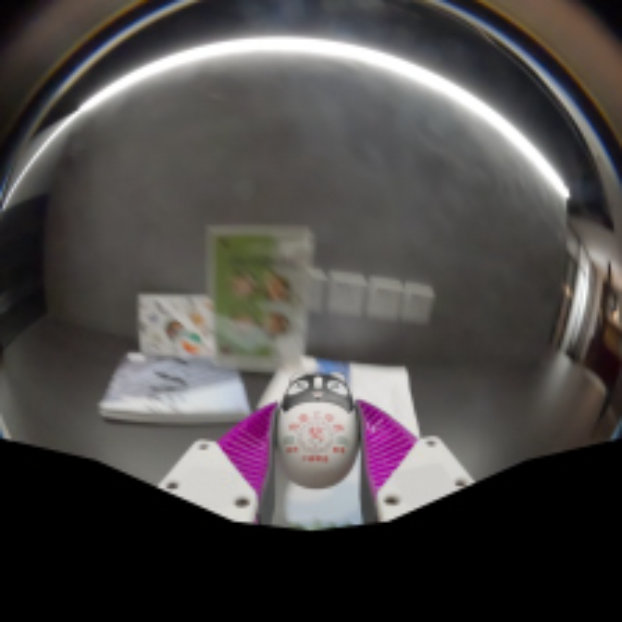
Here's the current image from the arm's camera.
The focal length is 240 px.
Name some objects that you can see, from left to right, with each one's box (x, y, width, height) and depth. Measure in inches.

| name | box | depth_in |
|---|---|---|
| white book | [100, 353, 150, 72] | 15.2 |
| white illustrated card | [139, 294, 75, 64] | 21.3 |
| white book | [258, 358, 161, 172] | 19.9 |
| white wall socket | [305, 267, 23, 47] | 22.6 |
| white wall socket | [328, 272, 39, 45] | 23.0 |
| white wall socket | [367, 278, 36, 44] | 23.7 |
| white wall socket | [400, 283, 36, 39] | 23.8 |

